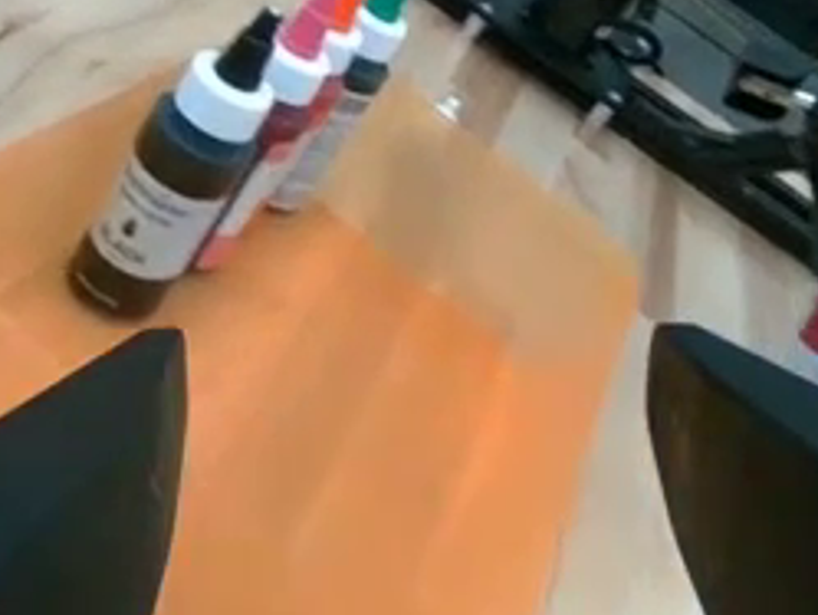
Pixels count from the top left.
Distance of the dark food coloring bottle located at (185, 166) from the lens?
The dark food coloring bottle located at (185, 166) sits about 33.3 centimeters away.
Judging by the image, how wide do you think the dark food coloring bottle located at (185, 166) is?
Just about 3.3 centimeters.
